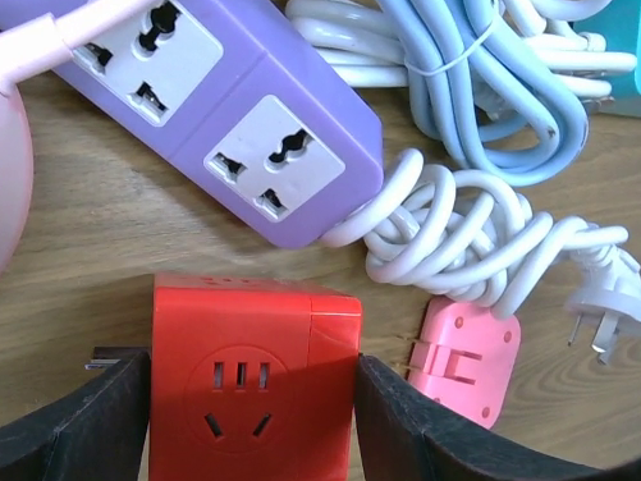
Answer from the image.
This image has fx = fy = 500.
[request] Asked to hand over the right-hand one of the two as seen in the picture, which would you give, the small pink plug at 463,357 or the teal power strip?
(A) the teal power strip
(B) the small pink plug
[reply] A
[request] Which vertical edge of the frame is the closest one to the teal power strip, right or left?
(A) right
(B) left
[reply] A
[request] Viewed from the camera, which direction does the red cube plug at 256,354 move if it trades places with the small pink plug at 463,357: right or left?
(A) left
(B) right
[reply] B
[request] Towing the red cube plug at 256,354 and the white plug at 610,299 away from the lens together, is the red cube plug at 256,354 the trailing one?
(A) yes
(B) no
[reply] A
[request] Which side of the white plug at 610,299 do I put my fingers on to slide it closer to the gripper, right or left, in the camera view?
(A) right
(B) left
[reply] A
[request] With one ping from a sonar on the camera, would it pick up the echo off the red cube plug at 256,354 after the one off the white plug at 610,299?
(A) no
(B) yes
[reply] A
